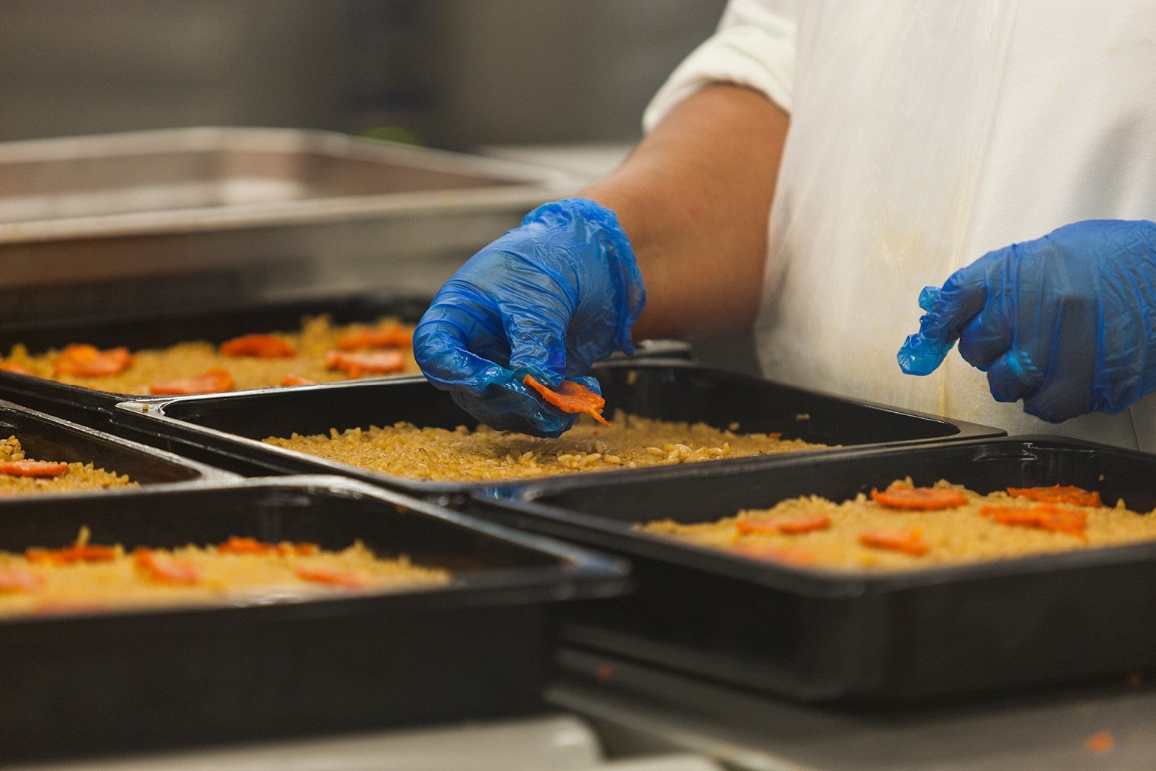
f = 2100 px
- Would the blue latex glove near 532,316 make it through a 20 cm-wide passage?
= Yes.
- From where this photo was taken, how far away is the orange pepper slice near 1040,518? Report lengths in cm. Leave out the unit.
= 80.6
